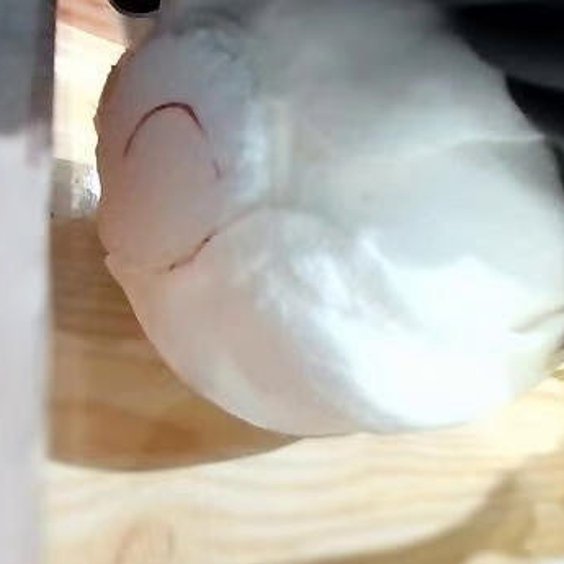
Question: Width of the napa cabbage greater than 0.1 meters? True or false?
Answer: False.

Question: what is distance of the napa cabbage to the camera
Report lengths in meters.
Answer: 0.068

